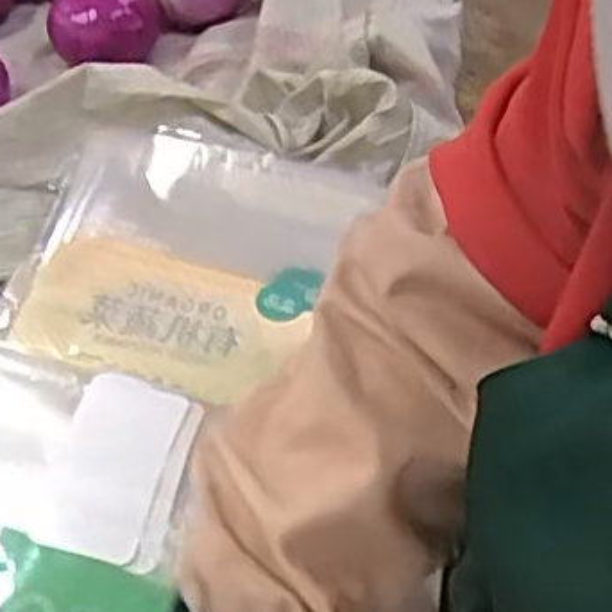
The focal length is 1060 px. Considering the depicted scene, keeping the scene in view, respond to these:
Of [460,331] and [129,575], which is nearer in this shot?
[460,331]

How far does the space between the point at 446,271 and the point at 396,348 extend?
35 millimetres

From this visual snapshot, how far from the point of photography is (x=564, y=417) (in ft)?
1.064

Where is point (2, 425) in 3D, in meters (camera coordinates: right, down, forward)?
(-0.171, 0.067, 0.602)

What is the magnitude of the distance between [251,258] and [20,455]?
0.191 meters

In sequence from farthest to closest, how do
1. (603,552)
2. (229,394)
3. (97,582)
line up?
(229,394) > (97,582) > (603,552)

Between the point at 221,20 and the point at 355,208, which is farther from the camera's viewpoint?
the point at 221,20

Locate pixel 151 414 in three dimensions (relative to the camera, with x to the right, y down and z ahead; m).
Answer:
(-0.087, 0.060, 0.598)

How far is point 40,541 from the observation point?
1.851 feet

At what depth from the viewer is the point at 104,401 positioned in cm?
60.3

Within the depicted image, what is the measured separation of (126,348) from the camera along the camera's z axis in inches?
25.37

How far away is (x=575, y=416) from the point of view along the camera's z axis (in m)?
0.322

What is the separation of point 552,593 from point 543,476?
3.4 centimetres

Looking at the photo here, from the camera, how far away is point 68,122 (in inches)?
27.75

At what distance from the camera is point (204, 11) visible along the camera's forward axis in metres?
0.811

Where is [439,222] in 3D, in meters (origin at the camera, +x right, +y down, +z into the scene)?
(0.050, -0.031, 0.394)

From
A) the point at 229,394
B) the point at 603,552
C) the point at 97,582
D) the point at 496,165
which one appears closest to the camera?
the point at 603,552

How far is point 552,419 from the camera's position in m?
0.329

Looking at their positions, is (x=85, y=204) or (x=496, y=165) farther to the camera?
(x=85, y=204)

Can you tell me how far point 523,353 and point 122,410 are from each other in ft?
0.909

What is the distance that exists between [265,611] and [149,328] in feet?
0.984

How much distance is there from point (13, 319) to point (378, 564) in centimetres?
34.9

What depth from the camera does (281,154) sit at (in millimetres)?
697
